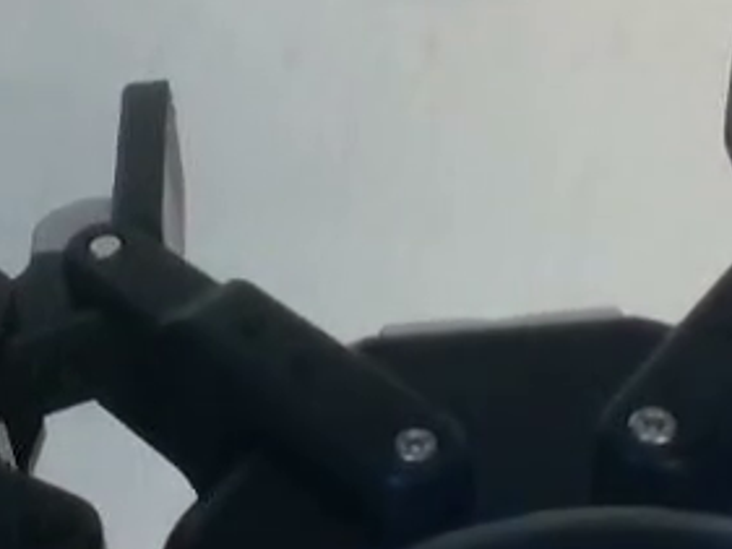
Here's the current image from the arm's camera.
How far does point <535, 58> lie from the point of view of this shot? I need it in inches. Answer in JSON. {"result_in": 21.9}
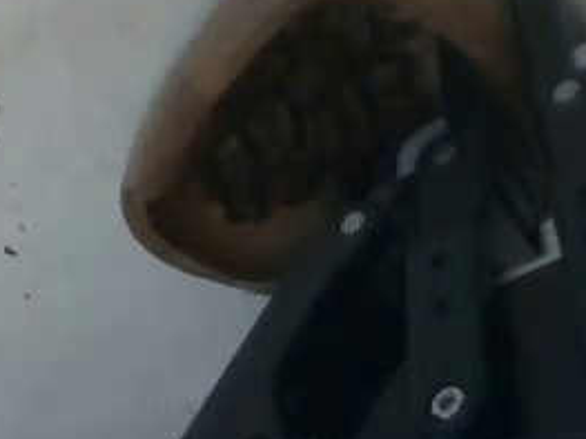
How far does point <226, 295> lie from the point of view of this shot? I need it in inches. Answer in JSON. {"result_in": 12.6}
